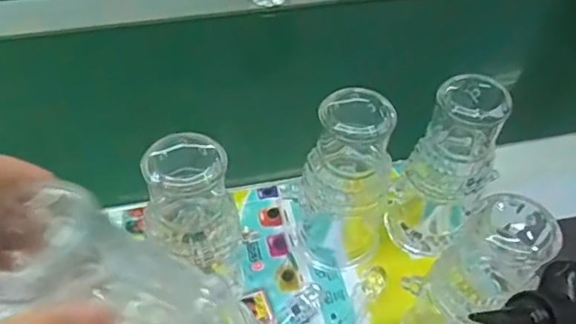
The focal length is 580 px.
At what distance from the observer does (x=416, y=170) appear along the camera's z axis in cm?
47.8

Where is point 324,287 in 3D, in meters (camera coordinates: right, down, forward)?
(0.033, 0.113, 0.516)

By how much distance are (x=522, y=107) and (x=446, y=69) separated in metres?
0.17

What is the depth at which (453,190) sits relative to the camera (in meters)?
0.46

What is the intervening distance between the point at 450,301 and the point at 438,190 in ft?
0.34

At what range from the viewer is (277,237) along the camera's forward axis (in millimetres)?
549

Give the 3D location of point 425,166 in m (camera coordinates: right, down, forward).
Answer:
(0.112, 0.004, 0.469)

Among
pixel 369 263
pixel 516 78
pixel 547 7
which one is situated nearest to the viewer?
pixel 369 263

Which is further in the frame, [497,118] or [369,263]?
[369,263]

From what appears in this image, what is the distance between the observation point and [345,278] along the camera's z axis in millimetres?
522

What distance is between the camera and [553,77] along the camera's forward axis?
1.06 m

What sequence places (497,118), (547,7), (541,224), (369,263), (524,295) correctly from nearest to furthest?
(524,295) < (541,224) < (497,118) < (369,263) < (547,7)

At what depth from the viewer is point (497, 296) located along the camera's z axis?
0.37 metres

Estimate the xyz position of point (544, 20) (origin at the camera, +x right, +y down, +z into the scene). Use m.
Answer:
(0.450, -0.248, 1.012)

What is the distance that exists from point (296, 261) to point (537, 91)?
0.77 metres

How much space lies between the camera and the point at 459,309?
39.3cm

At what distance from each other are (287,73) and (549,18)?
19.22 inches

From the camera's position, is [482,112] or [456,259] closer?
[456,259]

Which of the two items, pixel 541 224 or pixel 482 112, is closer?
pixel 541 224

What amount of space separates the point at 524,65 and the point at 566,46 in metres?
0.11

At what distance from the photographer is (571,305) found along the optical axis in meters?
0.24

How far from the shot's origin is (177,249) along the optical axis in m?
0.41

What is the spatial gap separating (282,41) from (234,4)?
106 millimetres
